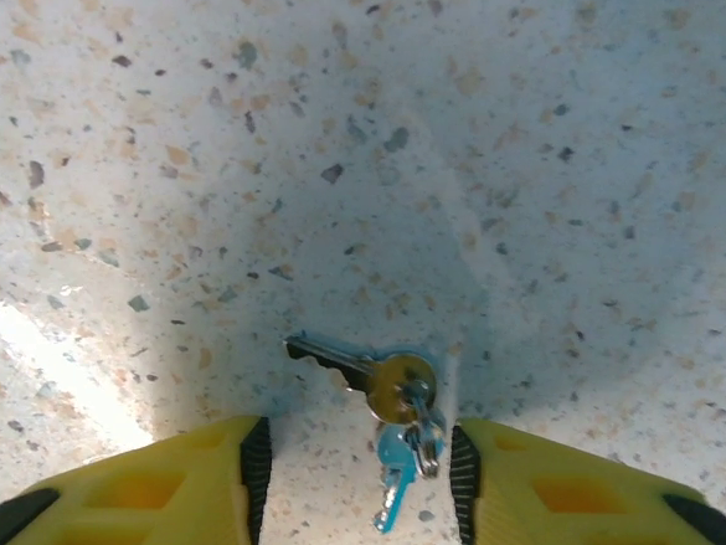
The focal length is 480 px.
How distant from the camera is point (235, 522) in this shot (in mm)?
71

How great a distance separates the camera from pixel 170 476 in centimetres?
7.0

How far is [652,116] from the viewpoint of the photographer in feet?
0.274

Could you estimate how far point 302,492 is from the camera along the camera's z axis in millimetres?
99

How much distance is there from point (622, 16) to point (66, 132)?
90 mm

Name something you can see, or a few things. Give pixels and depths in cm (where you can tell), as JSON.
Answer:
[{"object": "desk", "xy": [513, 128], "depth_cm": 8.1}, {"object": "ring", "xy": [423, 428]}]

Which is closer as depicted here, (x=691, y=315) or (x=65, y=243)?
(x=65, y=243)

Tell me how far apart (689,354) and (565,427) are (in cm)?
3.0

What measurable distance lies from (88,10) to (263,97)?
0.089 feet

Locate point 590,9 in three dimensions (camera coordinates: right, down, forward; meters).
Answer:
(0.036, -0.042, 0.077)

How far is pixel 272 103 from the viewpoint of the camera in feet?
0.245

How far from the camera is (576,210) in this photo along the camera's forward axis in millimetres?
87

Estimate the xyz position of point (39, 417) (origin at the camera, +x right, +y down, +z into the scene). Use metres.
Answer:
(-0.059, 0.026, 0.086)

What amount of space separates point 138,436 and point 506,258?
0.250 ft

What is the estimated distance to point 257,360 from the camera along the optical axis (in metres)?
0.088

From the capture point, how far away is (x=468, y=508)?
0.082 m
